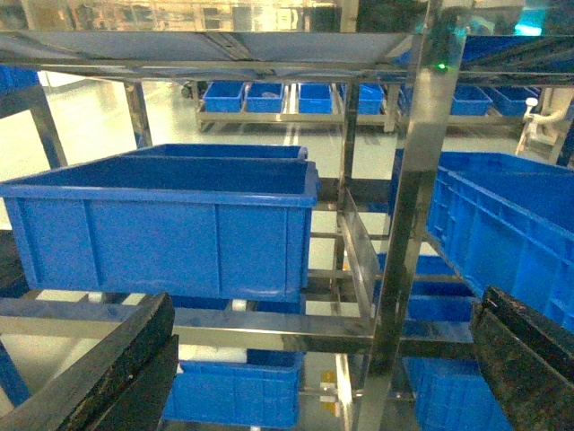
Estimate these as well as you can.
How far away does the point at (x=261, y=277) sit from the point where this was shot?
The depth is 53.0 cm.

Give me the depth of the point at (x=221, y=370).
75.0 cm, roughly.

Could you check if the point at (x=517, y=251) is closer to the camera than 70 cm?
yep

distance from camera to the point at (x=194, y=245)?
It's about 52.3 cm away.

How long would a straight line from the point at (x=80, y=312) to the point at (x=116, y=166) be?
About 39.6 cm, straight-line.

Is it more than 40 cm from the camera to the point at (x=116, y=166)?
yep

